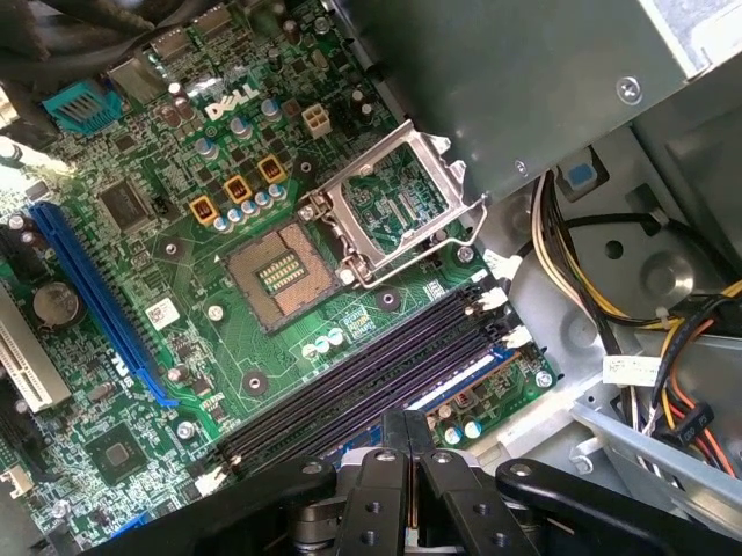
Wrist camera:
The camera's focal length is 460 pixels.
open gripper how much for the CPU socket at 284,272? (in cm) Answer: 4.0 cm
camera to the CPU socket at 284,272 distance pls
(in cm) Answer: 21.8 cm
